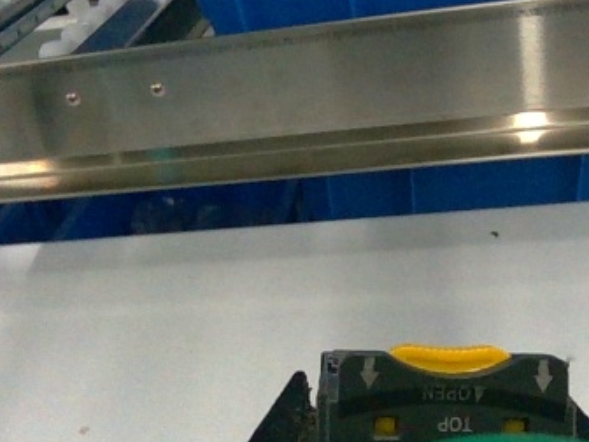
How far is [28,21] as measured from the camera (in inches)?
28.88

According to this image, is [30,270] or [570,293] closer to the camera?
[570,293]

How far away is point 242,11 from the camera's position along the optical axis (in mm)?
414

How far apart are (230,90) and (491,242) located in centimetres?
20.4

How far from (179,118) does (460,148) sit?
6.73 inches

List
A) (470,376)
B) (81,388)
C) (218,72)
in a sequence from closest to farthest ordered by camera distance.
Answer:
(470,376) < (218,72) < (81,388)

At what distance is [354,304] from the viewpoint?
46.9cm

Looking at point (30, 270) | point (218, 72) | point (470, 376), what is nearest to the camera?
point (470, 376)

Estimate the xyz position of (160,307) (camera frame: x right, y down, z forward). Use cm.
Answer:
(-9.4, 6.2, 51.1)

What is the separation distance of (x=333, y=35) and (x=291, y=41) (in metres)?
0.024

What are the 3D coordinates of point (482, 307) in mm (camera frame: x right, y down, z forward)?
(120, 55, 442)

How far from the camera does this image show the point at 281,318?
1.562ft

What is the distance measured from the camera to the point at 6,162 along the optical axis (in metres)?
0.488

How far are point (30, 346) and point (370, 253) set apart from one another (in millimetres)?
249

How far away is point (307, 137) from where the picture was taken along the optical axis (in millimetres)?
436

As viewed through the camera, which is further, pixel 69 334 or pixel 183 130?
pixel 69 334

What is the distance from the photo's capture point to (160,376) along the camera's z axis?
18.43 inches

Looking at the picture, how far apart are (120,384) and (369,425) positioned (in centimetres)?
42.3

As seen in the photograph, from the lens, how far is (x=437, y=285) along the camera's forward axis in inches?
18.25

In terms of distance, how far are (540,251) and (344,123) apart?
162 millimetres

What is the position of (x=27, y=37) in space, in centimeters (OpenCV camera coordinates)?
(-25.0, -17.3, 69.3)

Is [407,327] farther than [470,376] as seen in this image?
Yes

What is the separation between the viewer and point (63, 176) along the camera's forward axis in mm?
487
